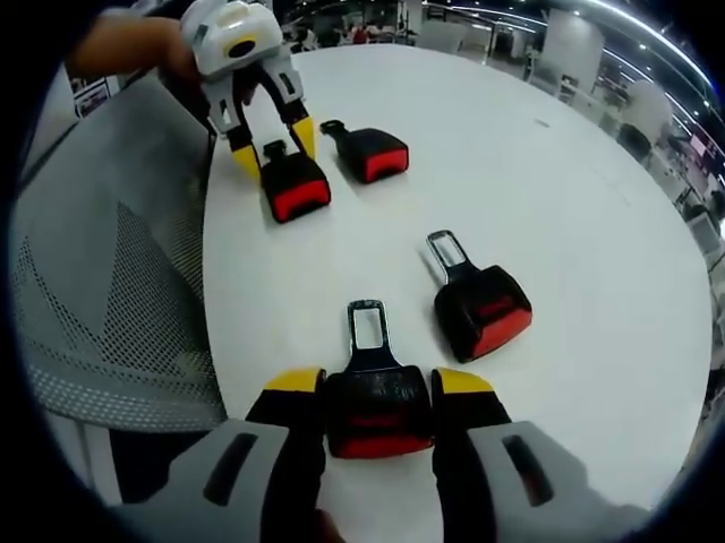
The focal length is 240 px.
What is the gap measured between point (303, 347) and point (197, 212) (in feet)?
0.676

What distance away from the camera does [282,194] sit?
171 millimetres

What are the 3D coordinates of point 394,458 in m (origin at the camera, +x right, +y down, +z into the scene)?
(0.014, 0.104, 0.101)

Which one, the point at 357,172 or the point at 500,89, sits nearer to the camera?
the point at 357,172

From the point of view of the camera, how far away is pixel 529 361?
0.422 ft

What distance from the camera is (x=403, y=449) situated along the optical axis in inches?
3.52

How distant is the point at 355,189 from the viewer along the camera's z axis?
0.707 feet

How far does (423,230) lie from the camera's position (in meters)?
0.190

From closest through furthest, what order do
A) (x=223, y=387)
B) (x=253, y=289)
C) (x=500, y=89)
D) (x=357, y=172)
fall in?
(x=223, y=387) < (x=253, y=289) < (x=357, y=172) < (x=500, y=89)

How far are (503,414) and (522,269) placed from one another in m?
0.142

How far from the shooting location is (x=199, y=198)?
22.9cm

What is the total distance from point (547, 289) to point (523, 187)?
0.142 metres

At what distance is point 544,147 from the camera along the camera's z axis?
0.942ft

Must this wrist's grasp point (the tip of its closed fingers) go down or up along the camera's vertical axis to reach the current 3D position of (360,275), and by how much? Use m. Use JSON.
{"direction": "up", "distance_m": 0.058}

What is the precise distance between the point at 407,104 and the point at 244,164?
27.9 cm

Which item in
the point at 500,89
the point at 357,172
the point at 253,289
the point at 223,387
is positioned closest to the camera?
the point at 223,387

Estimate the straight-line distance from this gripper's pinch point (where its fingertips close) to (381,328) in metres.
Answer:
0.032

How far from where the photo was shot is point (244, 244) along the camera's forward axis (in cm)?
18.2

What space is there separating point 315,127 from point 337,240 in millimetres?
205

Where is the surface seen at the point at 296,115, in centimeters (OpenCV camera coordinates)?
(-7.3, -15.5, 19.6)

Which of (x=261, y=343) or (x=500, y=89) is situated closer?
(x=261, y=343)

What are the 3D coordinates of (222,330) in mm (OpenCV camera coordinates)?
(-102, 42, 142)

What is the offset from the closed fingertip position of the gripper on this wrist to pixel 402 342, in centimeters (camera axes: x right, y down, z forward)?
(1.7, -1.8, 1.5)

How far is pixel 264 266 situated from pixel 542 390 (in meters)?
0.222

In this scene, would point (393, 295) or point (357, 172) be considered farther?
point (357, 172)

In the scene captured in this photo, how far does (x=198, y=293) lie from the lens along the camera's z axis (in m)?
0.161

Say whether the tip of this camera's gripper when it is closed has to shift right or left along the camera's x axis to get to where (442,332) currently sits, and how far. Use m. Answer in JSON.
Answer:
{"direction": "right", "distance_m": 0.042}
